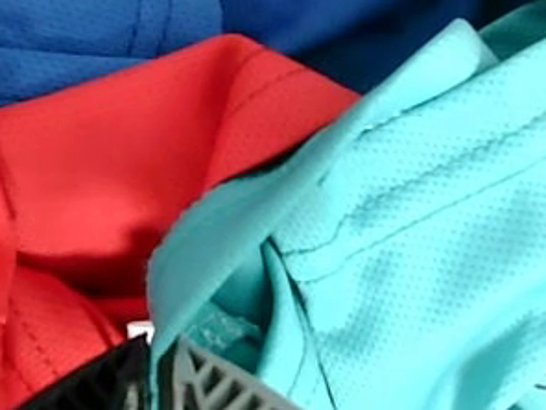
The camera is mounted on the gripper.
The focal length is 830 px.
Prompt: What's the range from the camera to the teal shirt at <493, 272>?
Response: 15 cm

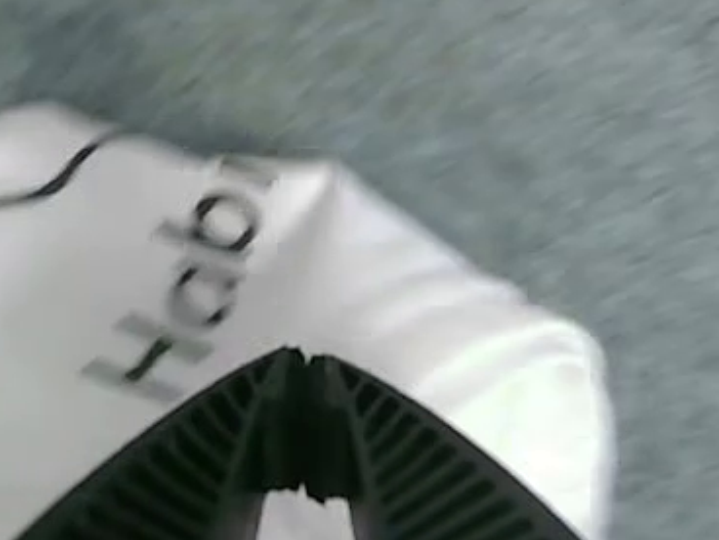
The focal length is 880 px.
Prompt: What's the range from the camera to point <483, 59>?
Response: 23 cm

